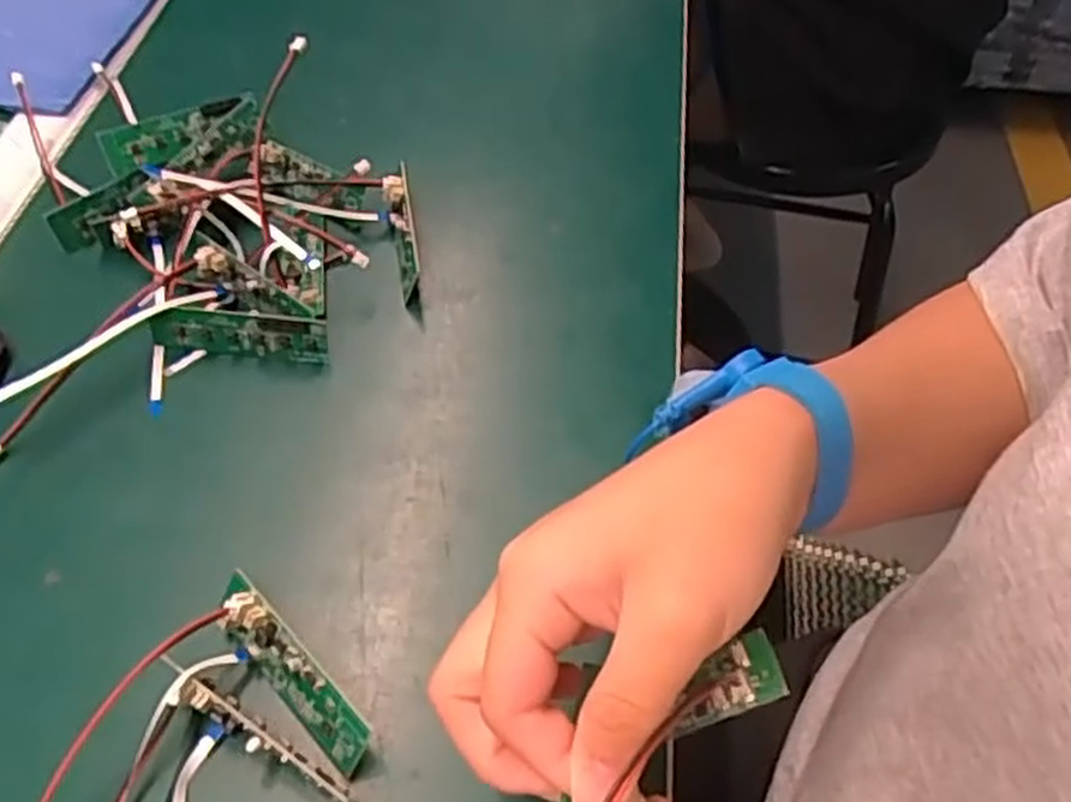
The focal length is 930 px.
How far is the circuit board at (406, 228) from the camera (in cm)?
46.4
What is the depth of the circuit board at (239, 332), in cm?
42.2
